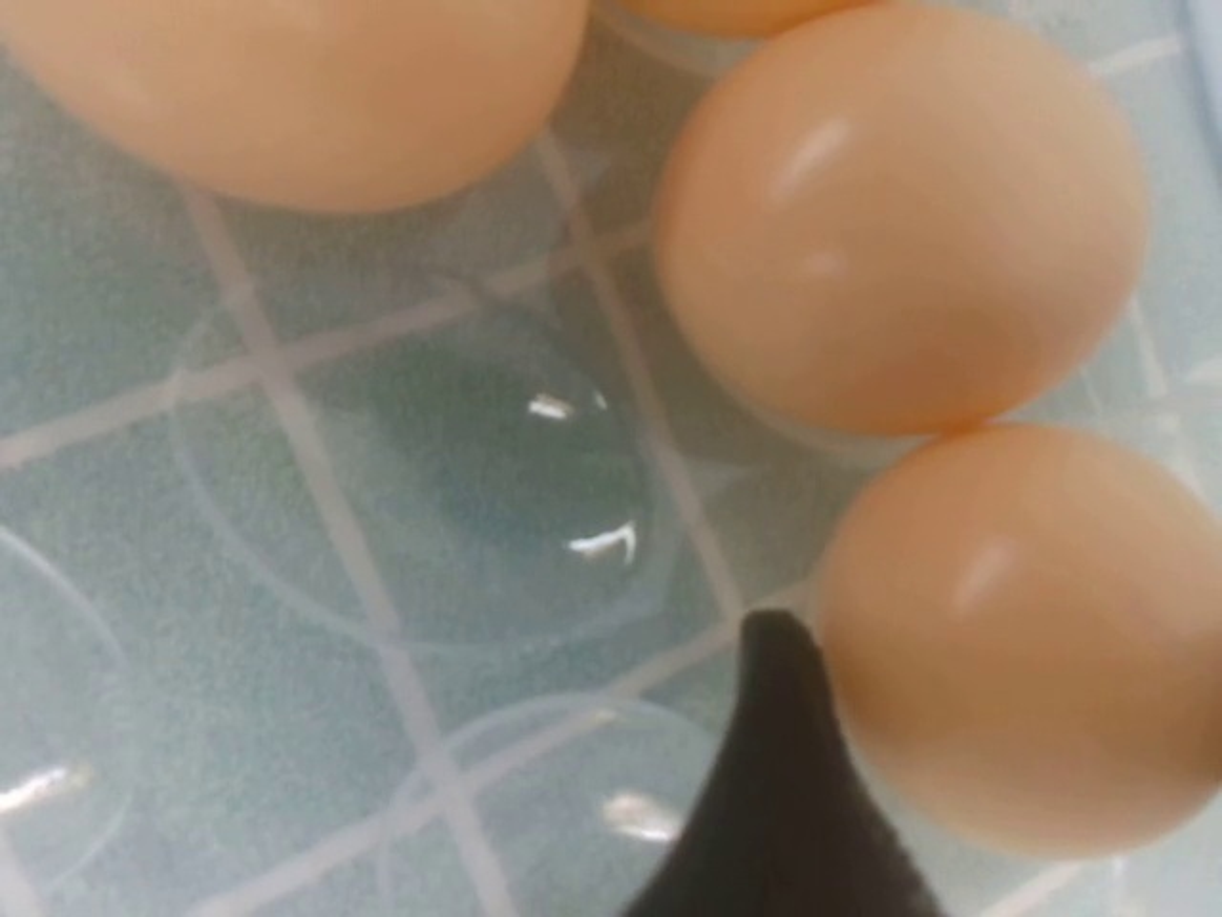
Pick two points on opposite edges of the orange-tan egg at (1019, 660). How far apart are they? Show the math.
Physical size ~ 4.2 cm
Edges: (1019, 426), (1019, 853)
Size in the image = 853 - 426 = 427 px
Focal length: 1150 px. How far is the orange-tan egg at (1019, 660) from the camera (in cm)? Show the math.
Distance from the camera = focal length * physical size / size in the image = 1150 * 4.2 / 427 = 11.3 cm
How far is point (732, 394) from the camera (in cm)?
14.3
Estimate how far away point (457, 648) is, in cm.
12.6
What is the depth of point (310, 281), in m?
0.124
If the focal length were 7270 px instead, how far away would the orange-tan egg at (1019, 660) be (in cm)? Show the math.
Distance from the camera = focal length * physical size / size in the image = 7270 * 4.2 / 427 = 71.5 cm
